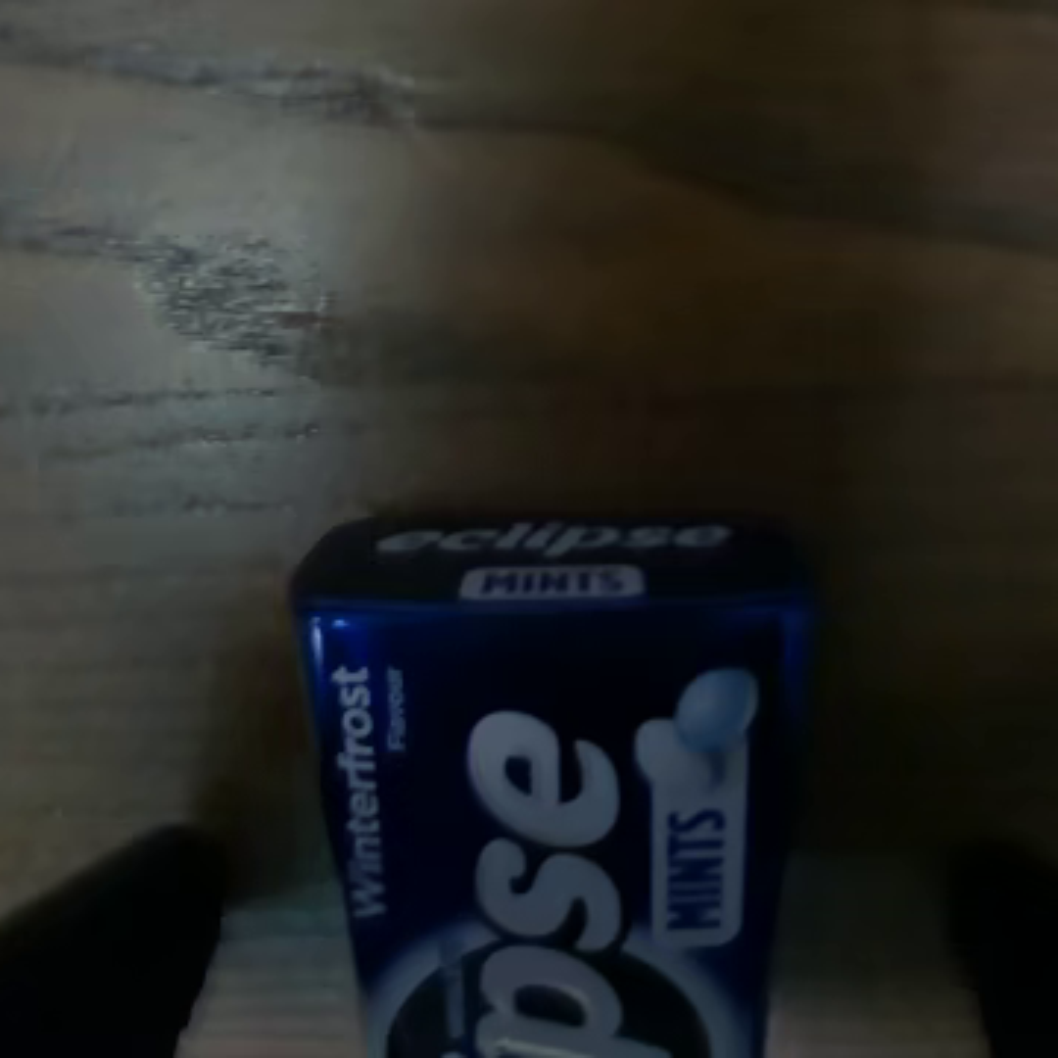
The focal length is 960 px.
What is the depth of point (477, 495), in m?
0.090
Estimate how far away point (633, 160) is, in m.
0.081
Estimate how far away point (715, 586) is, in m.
0.076
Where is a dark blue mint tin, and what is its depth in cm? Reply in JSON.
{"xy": [553, 659], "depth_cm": 7.5}
